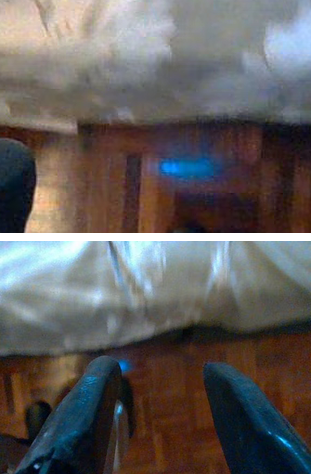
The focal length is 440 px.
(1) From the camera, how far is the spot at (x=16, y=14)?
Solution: Roughly 22.8 cm.
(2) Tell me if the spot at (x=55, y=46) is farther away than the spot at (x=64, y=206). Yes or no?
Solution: No
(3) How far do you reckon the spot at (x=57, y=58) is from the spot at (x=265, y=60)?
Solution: Estimated: 11.3 cm.
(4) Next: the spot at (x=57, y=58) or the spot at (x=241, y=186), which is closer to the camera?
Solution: The nearer one is the spot at (x=57, y=58).
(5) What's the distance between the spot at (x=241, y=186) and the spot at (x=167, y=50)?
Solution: My estimate is 46.2 cm.
